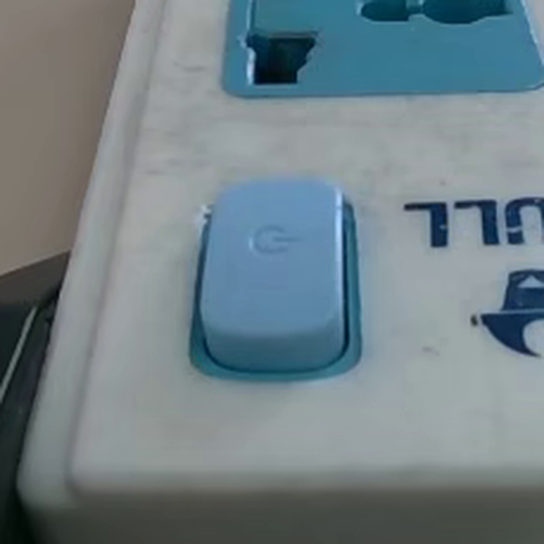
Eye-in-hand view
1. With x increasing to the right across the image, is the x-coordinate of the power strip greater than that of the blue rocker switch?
yes
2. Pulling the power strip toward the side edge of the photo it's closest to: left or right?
right
